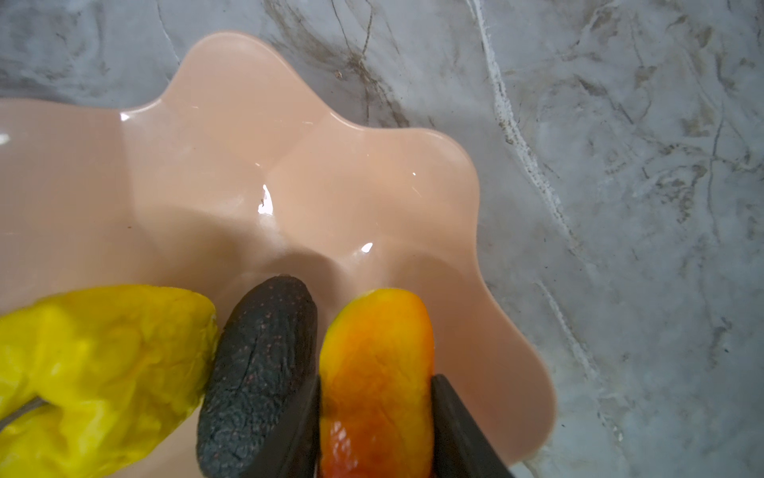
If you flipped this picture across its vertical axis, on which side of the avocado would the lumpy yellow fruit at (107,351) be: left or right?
right

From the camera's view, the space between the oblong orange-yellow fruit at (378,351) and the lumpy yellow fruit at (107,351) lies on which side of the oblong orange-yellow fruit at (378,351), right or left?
left

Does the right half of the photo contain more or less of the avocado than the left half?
less

